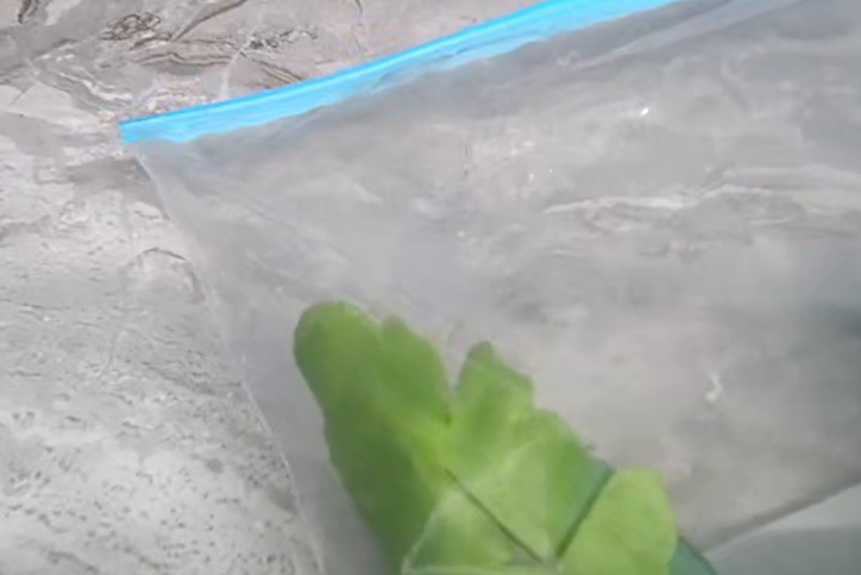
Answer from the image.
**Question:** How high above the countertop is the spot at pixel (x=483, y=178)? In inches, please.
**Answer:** 0.0 inches

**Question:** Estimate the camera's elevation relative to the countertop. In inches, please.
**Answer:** 6.5 inches

